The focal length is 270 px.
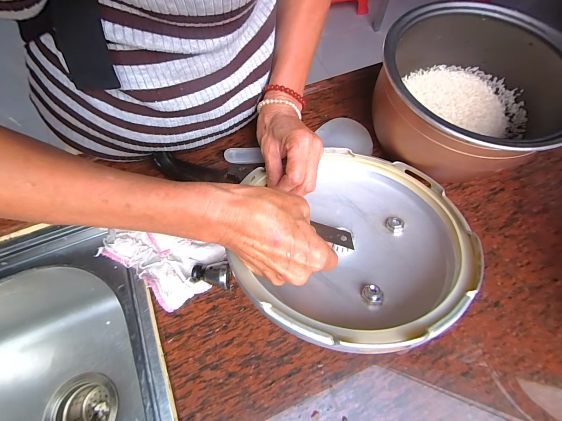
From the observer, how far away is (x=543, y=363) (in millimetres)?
252

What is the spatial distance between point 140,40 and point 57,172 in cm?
12.3

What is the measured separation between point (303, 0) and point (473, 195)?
0.30 metres

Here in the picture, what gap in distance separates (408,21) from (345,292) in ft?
0.97

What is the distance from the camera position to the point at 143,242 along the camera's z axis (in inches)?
11.70

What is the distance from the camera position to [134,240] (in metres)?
0.30

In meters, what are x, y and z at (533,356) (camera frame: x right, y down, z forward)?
(0.242, 0.140, 0.256)

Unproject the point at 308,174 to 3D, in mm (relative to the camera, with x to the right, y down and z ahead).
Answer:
(27, -37, 270)

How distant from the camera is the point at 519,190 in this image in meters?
0.33

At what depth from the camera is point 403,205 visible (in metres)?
0.30

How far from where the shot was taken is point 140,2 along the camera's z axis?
0.609ft

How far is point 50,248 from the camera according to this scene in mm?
324

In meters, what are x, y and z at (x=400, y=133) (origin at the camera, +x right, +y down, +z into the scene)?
(0.129, -0.083, 0.287)

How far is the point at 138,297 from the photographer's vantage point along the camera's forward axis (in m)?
0.29

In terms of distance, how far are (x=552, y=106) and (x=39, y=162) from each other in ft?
1.47

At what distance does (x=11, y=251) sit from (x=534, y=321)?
0.57 metres

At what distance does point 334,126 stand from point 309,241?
21.2 centimetres

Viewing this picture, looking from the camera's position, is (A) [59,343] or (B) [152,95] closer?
(B) [152,95]

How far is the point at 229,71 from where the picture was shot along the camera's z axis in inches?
10.66

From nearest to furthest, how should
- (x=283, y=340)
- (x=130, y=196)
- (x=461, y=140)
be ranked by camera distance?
1. (x=130, y=196)
2. (x=461, y=140)
3. (x=283, y=340)

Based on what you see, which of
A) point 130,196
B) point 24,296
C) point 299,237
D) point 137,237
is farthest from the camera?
point 24,296

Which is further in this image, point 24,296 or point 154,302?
point 24,296
